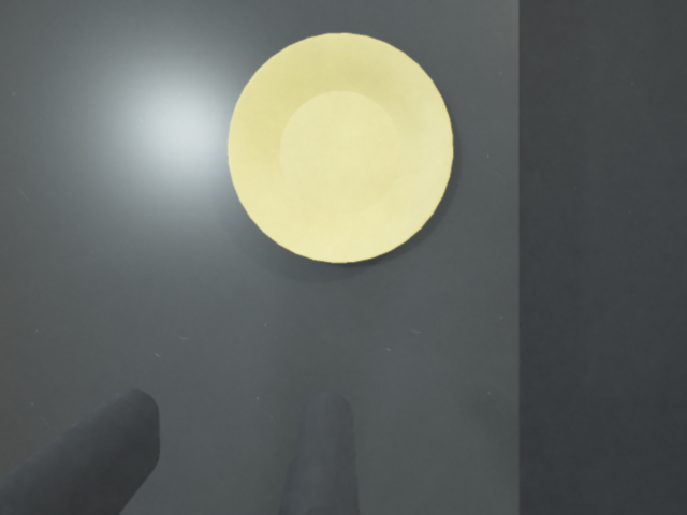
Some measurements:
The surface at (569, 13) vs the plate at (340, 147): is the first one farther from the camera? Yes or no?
yes
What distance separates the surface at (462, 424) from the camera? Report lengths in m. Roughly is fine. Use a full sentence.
The estimated depth of the surface at (462, 424) from the camera is 0.40 metres.
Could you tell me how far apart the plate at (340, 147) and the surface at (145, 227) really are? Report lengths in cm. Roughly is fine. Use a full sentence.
A string stretched from the plate at (340, 147) to the surface at (145, 227) would measure 19 centimetres.
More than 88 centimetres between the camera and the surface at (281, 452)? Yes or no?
no
